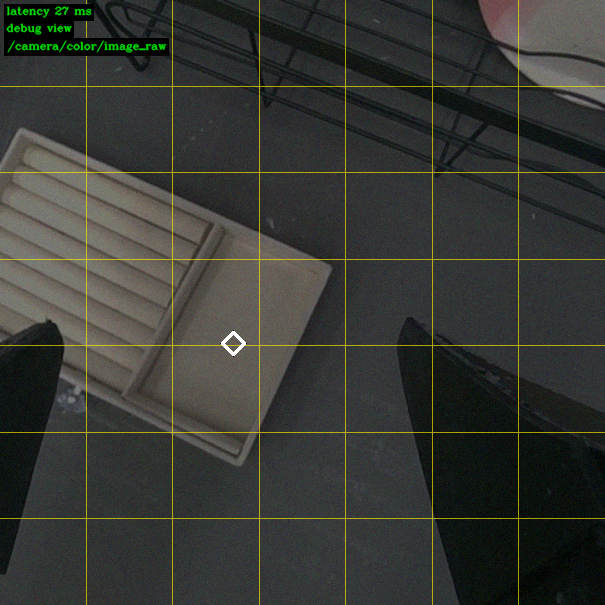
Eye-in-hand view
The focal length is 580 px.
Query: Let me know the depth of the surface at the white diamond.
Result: about 37.2 cm
